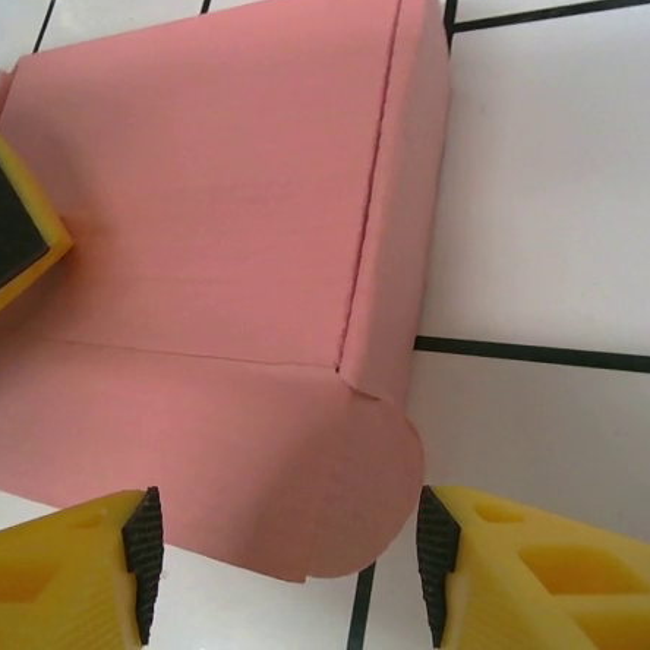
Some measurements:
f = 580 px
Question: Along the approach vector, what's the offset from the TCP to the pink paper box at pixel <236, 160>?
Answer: Approx. 0.080 m.

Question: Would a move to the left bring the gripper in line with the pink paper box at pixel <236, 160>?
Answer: Yep.

